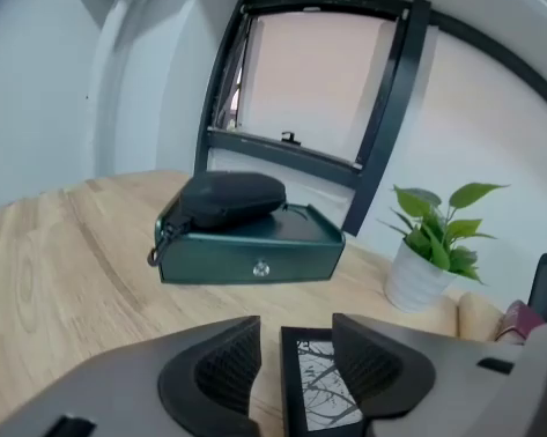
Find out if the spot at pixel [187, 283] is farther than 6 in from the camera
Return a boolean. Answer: True
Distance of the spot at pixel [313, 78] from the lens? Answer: Approximately 27.9 in.
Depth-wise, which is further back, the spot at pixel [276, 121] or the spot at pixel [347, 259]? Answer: The spot at pixel [276, 121] is farther.
